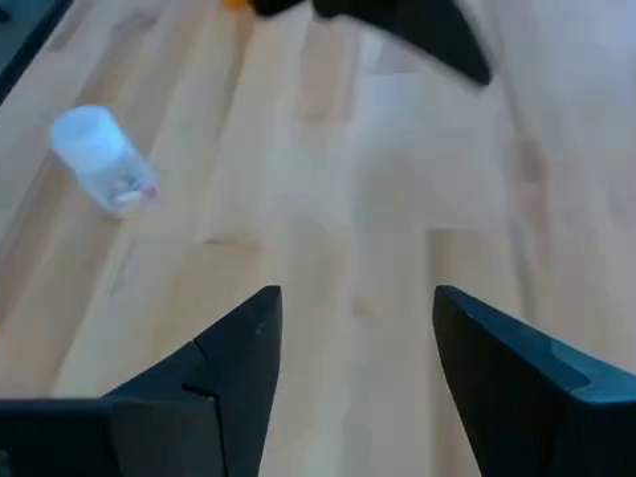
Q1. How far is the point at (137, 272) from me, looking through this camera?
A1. 23.6 cm

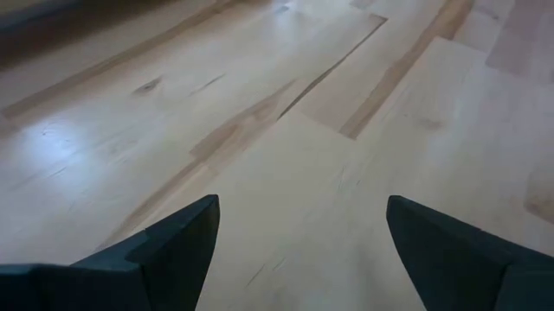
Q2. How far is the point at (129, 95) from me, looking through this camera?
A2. 17.8 cm

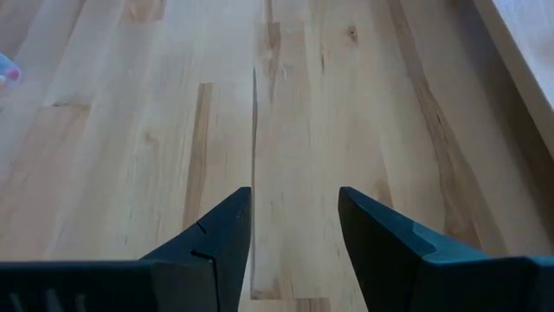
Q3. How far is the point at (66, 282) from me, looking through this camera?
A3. 3.5 cm

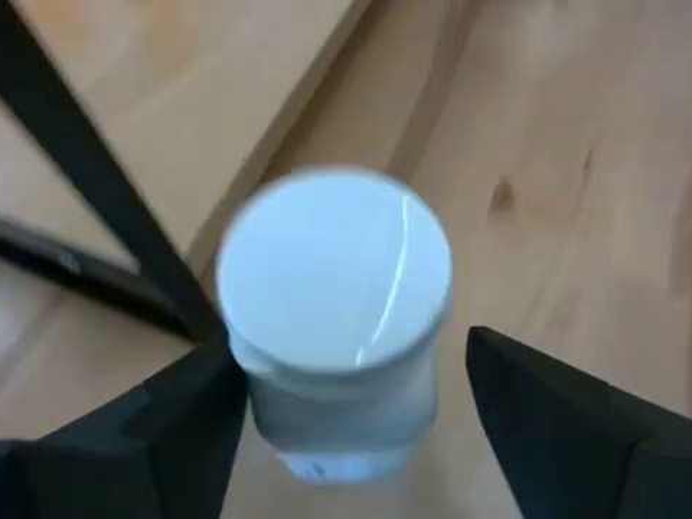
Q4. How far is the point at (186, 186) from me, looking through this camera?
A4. 13.9 cm

